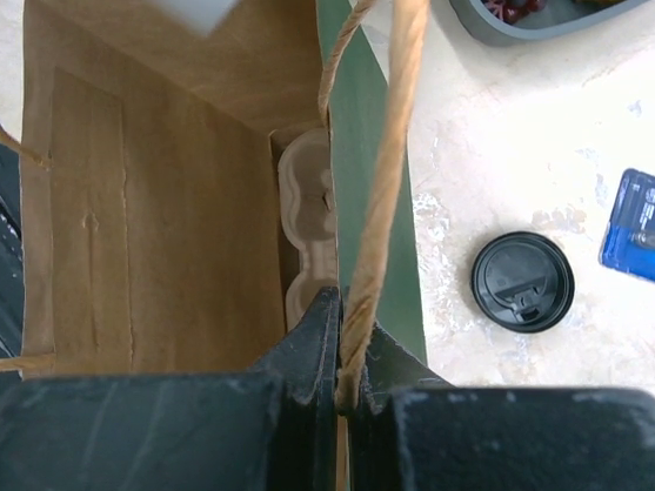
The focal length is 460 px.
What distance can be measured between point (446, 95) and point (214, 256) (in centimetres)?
29.0

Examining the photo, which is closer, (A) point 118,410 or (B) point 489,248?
(A) point 118,410

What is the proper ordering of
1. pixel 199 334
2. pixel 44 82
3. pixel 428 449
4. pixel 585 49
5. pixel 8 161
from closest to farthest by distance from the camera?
pixel 428 449 → pixel 44 82 → pixel 199 334 → pixel 8 161 → pixel 585 49

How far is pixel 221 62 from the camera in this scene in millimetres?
240

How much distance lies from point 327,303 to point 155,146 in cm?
15.0

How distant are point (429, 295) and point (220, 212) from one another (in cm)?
23.9

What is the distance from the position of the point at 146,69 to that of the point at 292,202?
15.7 centimetres

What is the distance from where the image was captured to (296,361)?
0.087 m

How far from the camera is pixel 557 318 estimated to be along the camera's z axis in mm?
408

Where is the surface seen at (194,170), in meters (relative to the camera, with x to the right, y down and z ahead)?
(-0.074, -0.042, 0.260)

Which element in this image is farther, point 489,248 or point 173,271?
point 489,248

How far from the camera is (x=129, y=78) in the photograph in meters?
0.217

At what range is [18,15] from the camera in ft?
1.359

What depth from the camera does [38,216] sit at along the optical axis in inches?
6.98

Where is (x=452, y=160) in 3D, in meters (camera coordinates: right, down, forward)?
(0.121, -0.083, 0.443)

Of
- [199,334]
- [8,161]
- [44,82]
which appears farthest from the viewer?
[8,161]

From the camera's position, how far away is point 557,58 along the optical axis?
17.69 inches

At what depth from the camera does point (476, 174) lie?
445 mm

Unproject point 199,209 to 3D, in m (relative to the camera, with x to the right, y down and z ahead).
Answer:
(-0.072, -0.020, 0.263)

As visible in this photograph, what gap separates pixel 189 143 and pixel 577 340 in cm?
41.2

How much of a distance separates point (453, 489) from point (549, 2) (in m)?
0.531

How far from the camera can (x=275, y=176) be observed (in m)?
0.362

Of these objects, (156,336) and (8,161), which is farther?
(8,161)
